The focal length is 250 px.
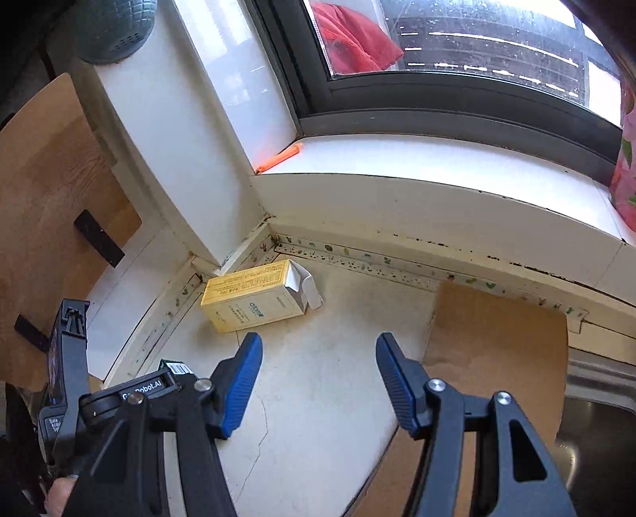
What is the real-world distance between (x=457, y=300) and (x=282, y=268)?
7.20 inches

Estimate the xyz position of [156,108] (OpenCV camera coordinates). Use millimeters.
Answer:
(-167, -170, 164)

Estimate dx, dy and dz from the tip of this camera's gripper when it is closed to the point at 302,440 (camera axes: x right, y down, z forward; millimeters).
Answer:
(-16, 117, 56)

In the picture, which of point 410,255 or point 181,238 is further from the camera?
point 181,238

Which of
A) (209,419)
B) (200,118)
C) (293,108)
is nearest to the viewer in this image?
(209,419)

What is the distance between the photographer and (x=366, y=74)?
0.246 meters

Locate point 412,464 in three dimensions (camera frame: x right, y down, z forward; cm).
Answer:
(7.5, 15.3, 13.8)

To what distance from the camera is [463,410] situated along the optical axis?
0.060m

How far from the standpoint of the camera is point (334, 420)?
0.626 feet

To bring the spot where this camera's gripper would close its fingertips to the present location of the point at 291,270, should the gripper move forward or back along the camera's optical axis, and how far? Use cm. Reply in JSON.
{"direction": "forward", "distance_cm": 11.7}

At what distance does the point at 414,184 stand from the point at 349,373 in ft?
0.605

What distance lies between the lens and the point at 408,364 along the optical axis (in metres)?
0.089

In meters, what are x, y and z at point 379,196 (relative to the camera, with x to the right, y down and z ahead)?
(0.060, -0.076, 0.226)

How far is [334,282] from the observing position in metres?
0.290

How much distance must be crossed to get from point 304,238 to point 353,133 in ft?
0.535

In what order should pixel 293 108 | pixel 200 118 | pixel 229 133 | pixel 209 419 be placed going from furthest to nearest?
1. pixel 293 108
2. pixel 229 133
3. pixel 200 118
4. pixel 209 419

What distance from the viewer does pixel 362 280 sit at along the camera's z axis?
281mm

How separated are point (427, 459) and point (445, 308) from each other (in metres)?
0.195

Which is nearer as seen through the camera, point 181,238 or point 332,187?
point 332,187

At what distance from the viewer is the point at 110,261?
0.200 metres

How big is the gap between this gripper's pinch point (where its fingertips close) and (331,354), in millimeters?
115

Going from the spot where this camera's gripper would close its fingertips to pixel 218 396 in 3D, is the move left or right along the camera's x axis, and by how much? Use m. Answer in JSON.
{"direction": "left", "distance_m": 0.036}

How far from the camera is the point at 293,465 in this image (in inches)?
6.69

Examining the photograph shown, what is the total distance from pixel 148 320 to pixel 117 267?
0.094 meters

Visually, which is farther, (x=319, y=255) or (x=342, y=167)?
(x=319, y=255)

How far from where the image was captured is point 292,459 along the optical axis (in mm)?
174

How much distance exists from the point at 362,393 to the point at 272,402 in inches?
3.55
